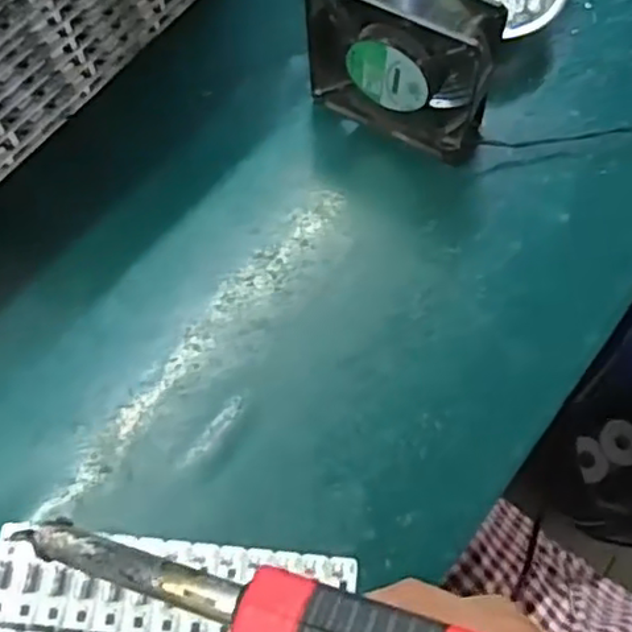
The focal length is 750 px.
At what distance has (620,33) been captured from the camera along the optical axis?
0.556 m

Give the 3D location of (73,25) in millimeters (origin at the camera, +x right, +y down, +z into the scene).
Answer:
(-163, -196, 495)

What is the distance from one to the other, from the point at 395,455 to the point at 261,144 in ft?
0.772

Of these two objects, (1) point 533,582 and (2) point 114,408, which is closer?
(2) point 114,408

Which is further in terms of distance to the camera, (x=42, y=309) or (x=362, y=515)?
(x=42, y=309)

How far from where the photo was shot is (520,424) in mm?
439

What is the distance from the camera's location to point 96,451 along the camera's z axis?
0.451 m

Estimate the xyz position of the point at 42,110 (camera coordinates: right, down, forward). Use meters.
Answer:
(-0.188, -0.144, 0.518)

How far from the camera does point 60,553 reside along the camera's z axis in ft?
0.930

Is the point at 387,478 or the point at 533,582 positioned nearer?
the point at 387,478

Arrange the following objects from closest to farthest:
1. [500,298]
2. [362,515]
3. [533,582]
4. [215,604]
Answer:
[215,604] < [362,515] < [500,298] < [533,582]

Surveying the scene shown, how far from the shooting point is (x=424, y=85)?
45.9 centimetres

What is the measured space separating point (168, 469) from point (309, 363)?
10.1 centimetres

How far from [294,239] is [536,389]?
0.608ft

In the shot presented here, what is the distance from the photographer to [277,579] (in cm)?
25.4

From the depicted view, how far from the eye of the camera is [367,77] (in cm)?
47.8

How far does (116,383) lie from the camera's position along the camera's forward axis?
0.465m

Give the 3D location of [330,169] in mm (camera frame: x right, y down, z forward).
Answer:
(11, -105, 524)

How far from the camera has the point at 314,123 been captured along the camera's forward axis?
0.531 m

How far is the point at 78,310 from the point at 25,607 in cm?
16.8

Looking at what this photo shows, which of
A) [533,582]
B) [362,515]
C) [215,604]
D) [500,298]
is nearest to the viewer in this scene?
[215,604]

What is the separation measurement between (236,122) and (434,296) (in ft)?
0.629

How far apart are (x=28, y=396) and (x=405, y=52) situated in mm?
307
